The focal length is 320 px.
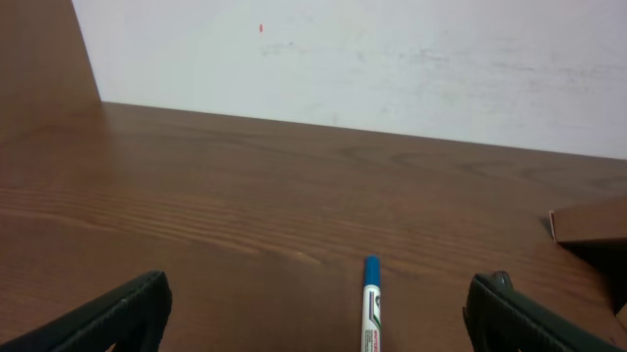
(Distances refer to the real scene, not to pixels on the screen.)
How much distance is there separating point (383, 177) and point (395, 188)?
0.097ft

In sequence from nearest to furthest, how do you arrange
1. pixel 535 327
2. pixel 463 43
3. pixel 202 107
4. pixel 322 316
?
1. pixel 535 327
2. pixel 322 316
3. pixel 463 43
4. pixel 202 107

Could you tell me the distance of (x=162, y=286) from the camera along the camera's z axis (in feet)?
0.310

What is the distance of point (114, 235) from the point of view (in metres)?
0.348

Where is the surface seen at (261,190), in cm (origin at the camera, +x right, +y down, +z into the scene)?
(-7.1, 1.9, 43.4)

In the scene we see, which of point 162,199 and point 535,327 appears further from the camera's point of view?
point 162,199

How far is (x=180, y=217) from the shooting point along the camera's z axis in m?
0.379

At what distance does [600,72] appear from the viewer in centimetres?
50.1

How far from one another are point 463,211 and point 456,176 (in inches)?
3.64

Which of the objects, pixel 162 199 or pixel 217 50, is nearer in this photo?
pixel 162 199

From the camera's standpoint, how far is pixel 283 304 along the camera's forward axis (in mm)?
282

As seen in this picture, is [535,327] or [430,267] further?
[430,267]

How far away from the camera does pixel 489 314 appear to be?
8.1 centimetres

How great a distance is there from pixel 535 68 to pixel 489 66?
0.071m

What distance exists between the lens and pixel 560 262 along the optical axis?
34.0 centimetres

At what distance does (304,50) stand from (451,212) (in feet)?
1.220

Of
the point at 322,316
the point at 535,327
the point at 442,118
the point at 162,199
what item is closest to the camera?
the point at 535,327

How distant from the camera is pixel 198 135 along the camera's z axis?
1.896 ft

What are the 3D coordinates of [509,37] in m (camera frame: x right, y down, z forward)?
(0.310, -0.219, 0.500)

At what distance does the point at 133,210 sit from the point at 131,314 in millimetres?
355

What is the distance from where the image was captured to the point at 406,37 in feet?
1.737

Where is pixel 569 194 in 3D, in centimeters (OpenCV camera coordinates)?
(37.2, 2.6, 45.7)

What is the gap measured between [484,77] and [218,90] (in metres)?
0.497
